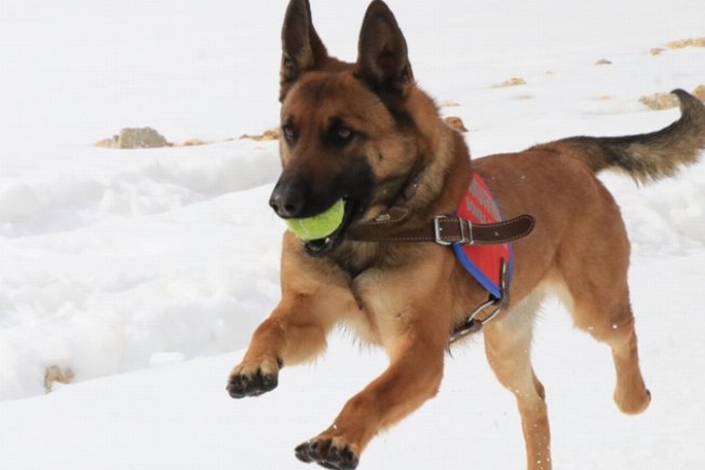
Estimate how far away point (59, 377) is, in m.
7.301
